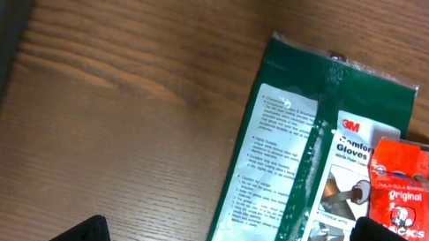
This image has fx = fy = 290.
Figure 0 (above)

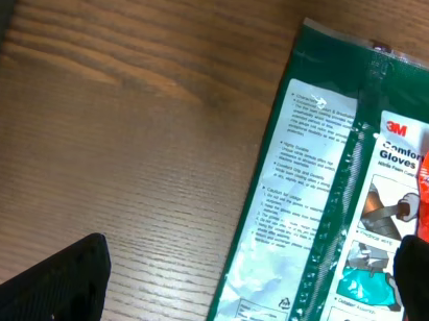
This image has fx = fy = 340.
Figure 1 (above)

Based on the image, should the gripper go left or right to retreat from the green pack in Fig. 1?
Left.

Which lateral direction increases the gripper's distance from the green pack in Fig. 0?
Left.

